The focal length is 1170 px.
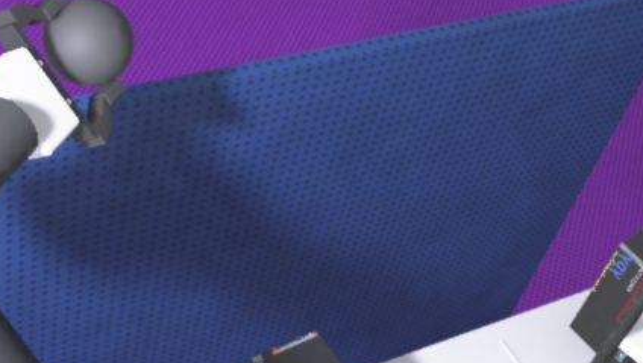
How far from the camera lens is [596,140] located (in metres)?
1.55

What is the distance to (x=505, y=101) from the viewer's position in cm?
136.7

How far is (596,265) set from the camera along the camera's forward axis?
2485mm

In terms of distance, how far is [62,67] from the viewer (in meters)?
0.86

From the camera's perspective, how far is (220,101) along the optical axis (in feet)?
3.67

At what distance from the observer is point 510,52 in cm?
129.3

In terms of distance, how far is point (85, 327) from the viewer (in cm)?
130.4
